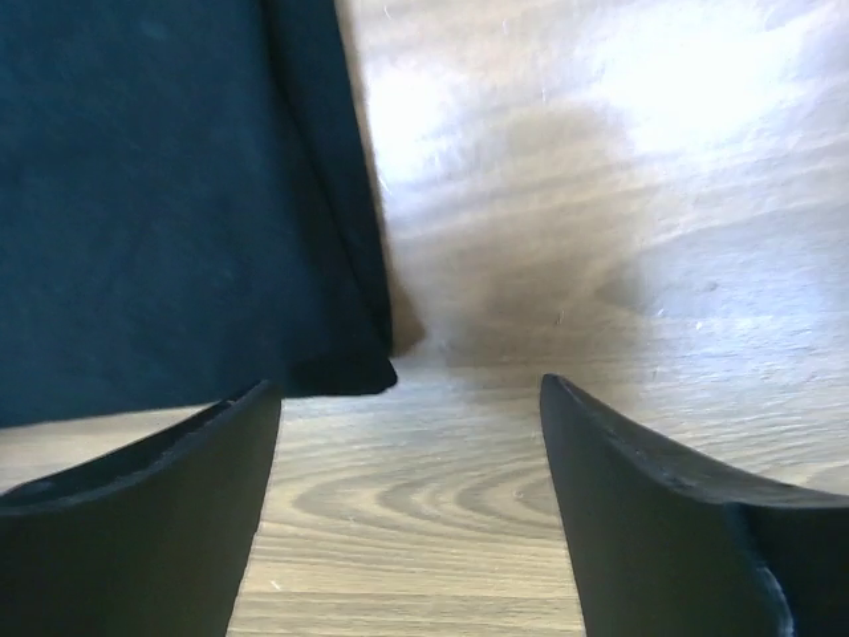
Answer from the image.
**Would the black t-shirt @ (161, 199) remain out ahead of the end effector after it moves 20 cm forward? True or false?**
false

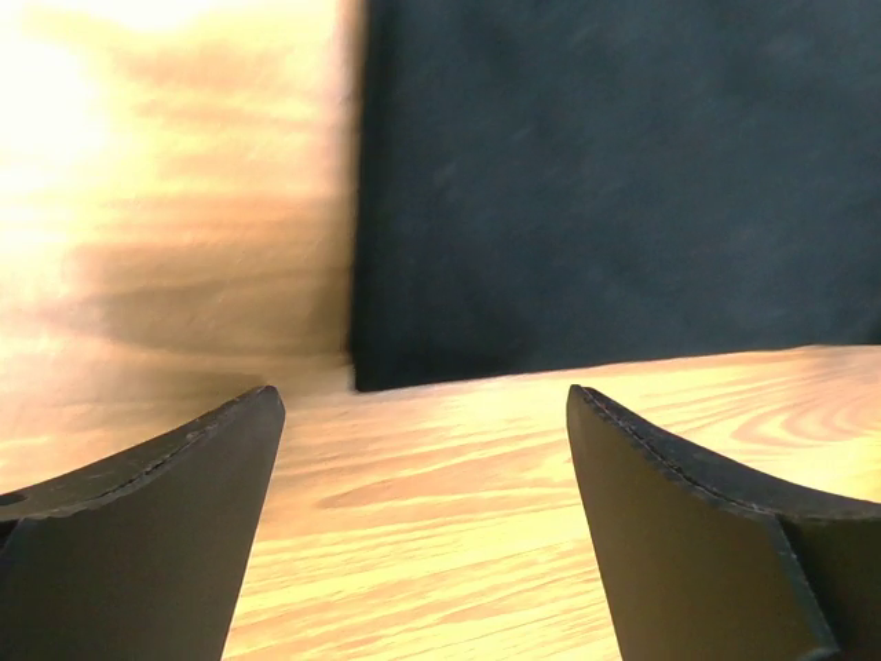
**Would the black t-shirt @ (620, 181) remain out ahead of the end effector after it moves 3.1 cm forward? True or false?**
true

